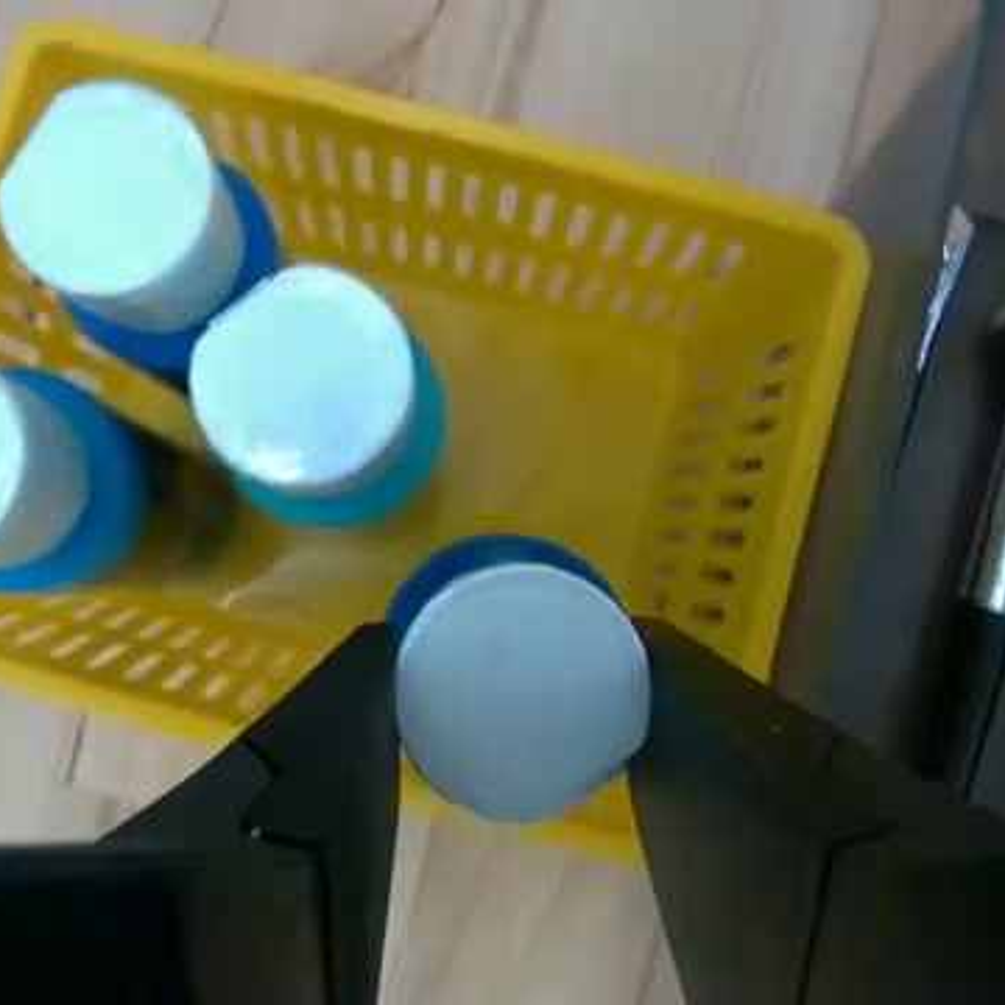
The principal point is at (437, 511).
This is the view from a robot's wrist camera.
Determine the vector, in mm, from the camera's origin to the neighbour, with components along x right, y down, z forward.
[-16, -14, 108]

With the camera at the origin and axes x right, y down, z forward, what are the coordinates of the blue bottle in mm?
[8, 16, 93]

